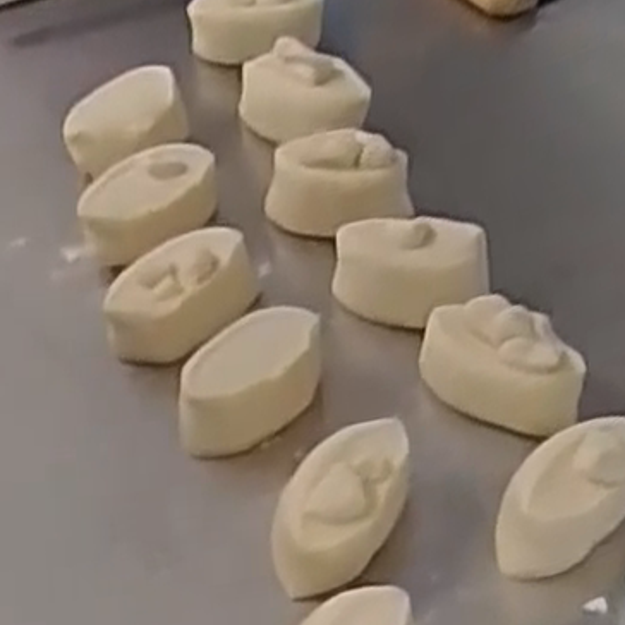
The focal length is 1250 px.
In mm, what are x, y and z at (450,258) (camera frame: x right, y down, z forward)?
(57, -22, 522)

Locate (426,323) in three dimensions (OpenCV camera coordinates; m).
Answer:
(0.047, 0.005, 0.518)

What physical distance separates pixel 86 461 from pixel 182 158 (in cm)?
14.8

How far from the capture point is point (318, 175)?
0.574 metres

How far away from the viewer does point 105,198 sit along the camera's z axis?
55.8 centimetres

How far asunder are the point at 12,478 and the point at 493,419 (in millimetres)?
198

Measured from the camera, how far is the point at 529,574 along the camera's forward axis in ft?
1.460

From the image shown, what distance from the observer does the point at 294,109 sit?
0.626 m

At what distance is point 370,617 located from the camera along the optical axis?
394 mm

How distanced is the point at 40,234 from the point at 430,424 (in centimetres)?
20.5

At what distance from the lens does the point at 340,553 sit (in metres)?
0.426

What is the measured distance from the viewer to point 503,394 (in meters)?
0.484

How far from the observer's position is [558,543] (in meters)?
0.432

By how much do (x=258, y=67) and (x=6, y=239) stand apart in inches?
5.88

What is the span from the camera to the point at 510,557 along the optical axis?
1.459 feet

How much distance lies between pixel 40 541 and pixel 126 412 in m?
0.067

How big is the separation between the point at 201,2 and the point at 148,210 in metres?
0.167

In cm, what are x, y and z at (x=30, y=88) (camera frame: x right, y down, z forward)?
(-13.7, -10.8, 62.5)
